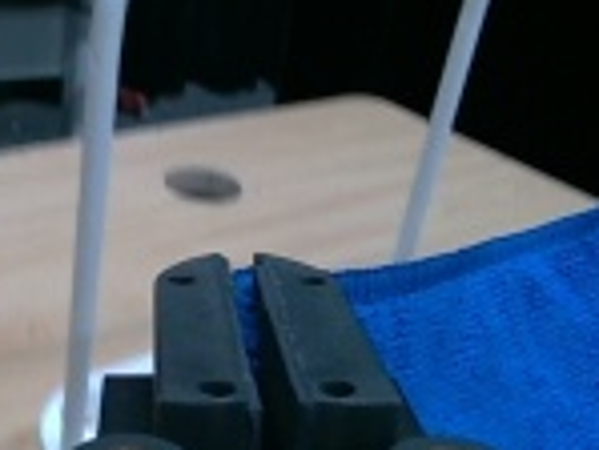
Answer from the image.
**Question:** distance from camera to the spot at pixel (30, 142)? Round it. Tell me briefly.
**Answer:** The spot at pixel (30, 142) lies at roughly 2.1 m from the camera.

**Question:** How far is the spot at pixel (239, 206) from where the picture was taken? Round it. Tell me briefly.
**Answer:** The estimated depth of the spot at pixel (239, 206) from the camera is 0.5 m.

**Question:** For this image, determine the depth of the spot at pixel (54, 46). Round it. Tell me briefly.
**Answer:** Looking through the camera, the spot at pixel (54, 46) is about 1.8 m away.

